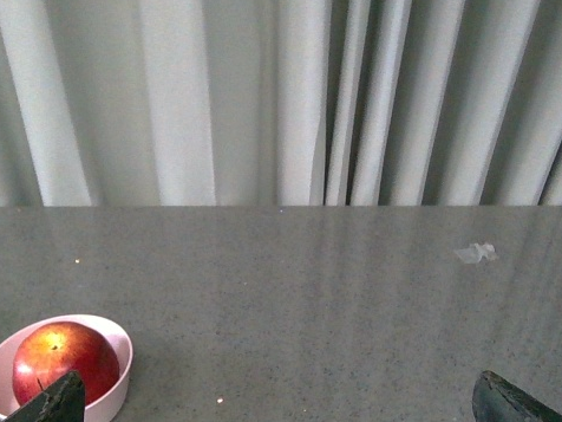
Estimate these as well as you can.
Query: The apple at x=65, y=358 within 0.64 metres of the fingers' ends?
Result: Yes
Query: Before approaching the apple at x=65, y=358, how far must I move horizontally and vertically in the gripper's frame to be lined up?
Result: Left: 0.135 metres, then down: 0.151 metres
